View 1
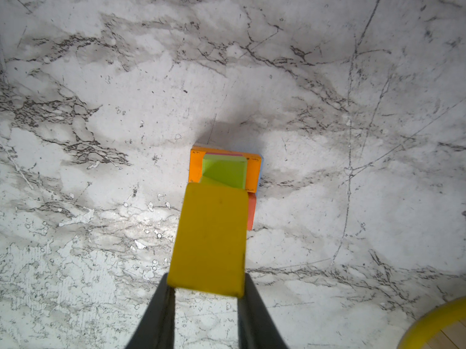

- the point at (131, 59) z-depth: 17 centimeters.
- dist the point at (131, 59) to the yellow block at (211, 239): 17 centimeters.
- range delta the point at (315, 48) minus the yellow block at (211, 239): 8 centimeters.
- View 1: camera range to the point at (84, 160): 19 centimeters.
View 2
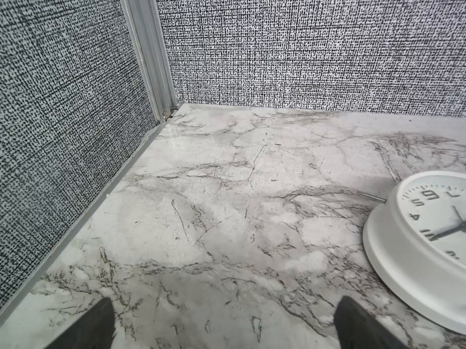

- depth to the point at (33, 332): 17 centimeters.
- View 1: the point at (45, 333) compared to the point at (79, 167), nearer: The point at (79, 167).
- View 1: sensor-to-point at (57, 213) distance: 21 centimeters.
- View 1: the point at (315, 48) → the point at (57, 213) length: 29 centimeters.
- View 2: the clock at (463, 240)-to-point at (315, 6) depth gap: 19 centimeters.
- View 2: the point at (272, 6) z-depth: 37 centimeters.
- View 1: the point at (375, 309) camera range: 25 centimeters.
